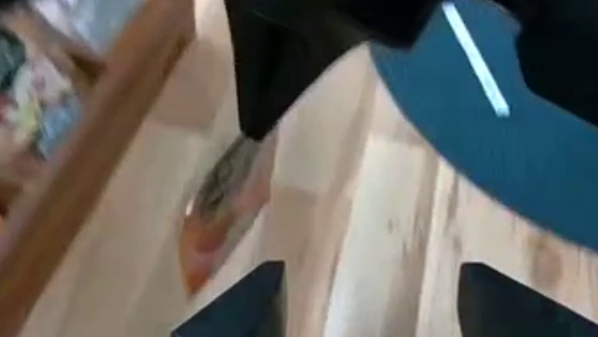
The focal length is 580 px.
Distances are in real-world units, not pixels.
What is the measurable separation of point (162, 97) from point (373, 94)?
127mm

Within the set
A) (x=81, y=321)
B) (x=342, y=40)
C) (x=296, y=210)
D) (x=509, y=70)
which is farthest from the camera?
(x=509, y=70)

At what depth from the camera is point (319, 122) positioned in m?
0.344

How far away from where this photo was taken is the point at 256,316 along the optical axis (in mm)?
80

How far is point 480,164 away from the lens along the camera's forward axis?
338 millimetres

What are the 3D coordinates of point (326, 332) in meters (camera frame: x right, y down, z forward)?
(0.013, 0.078, 0.272)

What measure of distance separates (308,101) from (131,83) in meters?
0.106

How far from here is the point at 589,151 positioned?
351 millimetres

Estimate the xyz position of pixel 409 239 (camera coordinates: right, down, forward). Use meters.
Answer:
(0.059, 0.038, 0.305)

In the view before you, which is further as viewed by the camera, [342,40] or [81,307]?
[81,307]

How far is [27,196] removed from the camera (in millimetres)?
245

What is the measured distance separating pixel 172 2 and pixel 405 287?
19.8 cm

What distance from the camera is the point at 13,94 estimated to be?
0.257m

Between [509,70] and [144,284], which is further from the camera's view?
[509,70]

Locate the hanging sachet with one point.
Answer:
(222, 214)

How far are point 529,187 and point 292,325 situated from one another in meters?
0.162

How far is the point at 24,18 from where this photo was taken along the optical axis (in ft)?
0.881

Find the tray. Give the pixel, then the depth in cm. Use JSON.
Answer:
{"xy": [77, 153], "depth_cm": 26.1}

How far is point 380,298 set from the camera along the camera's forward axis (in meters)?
0.285
